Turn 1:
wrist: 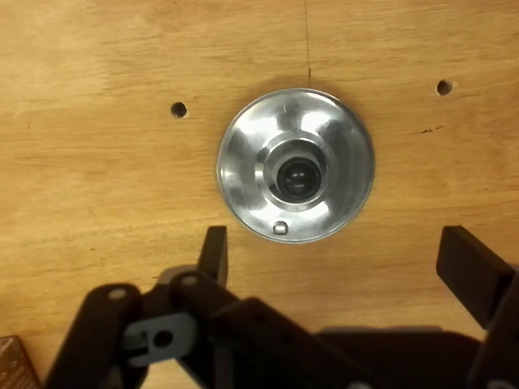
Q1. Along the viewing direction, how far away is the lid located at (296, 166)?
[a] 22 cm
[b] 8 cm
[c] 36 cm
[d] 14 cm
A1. a

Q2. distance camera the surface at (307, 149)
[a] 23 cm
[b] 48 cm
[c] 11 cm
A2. a

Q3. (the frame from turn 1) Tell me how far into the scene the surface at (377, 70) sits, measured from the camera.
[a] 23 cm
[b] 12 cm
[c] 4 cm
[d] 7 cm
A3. a

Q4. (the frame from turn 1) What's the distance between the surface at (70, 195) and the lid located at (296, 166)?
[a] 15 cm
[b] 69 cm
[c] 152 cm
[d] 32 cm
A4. a

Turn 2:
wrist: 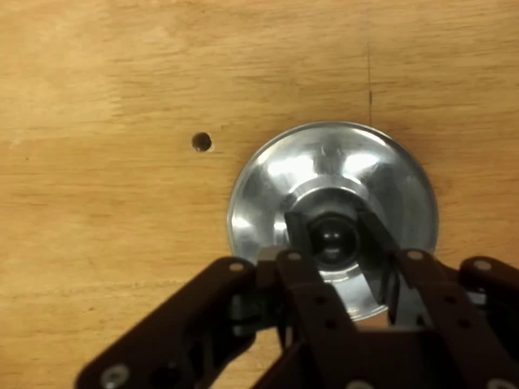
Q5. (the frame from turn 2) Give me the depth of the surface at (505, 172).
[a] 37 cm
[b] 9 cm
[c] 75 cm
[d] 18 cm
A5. d

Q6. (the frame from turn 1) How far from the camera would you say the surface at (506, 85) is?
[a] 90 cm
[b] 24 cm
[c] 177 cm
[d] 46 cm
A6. b

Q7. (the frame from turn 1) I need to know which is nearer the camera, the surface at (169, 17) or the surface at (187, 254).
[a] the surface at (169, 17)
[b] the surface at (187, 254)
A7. a

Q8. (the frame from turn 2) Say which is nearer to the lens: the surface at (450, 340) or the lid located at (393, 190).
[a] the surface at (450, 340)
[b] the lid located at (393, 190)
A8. a

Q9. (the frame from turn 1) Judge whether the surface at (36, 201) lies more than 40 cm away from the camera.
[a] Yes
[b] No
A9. b

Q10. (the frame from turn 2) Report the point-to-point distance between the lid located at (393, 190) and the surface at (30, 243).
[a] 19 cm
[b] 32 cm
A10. a

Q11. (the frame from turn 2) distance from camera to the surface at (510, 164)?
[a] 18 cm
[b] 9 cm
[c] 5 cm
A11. a

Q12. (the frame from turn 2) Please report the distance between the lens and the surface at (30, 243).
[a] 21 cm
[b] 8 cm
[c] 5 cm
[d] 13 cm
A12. a

